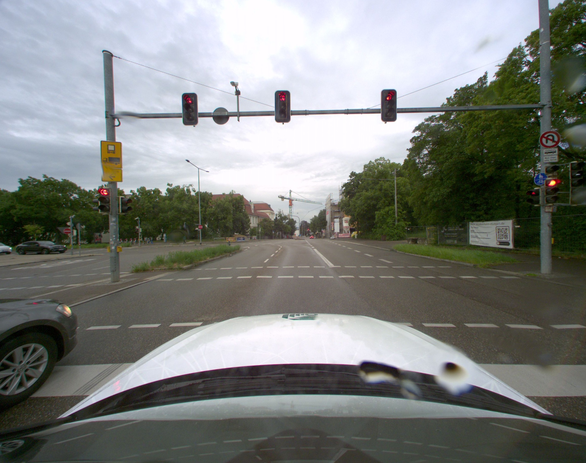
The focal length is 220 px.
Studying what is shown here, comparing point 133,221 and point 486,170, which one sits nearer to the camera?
point 486,170

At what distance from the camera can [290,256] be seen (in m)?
14.3

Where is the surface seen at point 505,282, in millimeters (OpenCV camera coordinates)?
(6179, 1545, 6510)

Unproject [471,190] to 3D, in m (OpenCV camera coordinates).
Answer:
(12.65, -2.85, 15.94)

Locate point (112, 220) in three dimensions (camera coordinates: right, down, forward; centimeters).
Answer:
(-4220, -212, 5001)

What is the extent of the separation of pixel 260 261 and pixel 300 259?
2.23m

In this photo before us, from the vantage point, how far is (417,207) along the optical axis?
20.5 metres

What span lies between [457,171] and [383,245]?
9.80 metres

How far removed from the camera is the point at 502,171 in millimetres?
13111

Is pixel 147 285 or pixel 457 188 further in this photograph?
pixel 457 188

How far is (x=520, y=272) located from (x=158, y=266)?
1476cm

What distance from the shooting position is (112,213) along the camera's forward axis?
1969 inches

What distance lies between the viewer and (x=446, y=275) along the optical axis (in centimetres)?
766

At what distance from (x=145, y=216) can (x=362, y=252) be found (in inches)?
2483

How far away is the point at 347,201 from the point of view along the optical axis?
4767 cm

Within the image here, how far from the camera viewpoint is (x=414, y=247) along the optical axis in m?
15.7

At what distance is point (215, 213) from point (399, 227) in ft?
125

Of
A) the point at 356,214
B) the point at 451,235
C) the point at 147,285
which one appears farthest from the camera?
the point at 356,214

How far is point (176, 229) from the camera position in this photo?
4880 centimetres

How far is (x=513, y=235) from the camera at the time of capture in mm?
13260

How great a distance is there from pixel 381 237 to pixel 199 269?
1191 inches

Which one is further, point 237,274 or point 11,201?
point 11,201

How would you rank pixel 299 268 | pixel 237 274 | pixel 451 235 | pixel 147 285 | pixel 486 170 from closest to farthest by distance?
pixel 147 285, pixel 237 274, pixel 299 268, pixel 486 170, pixel 451 235
